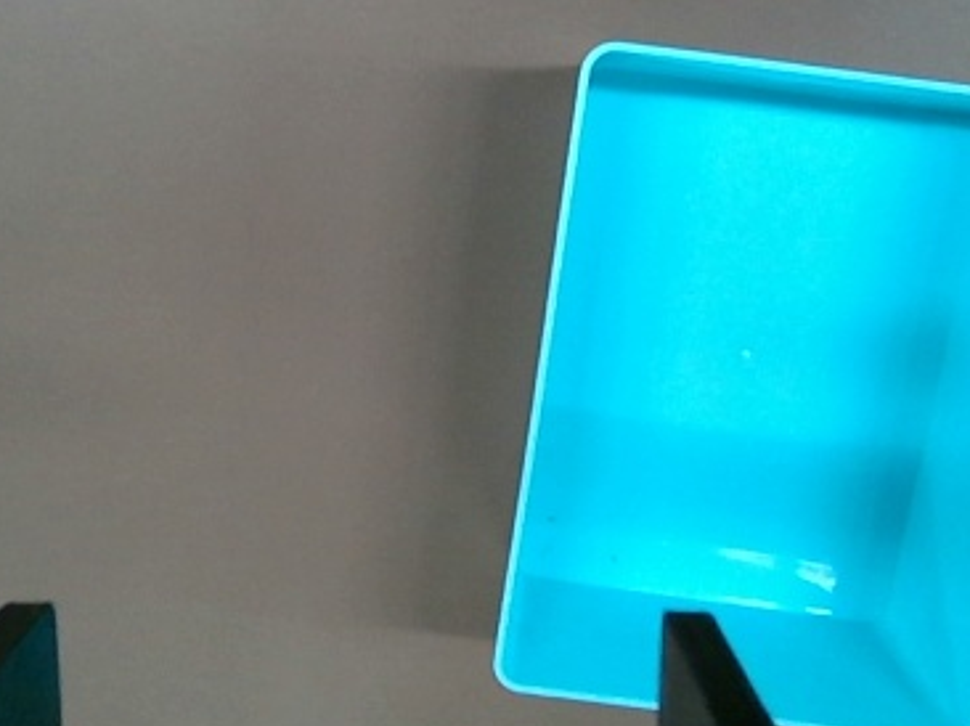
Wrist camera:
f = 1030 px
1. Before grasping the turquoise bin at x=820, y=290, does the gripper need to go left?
no
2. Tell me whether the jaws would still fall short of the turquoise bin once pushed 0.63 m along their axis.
no
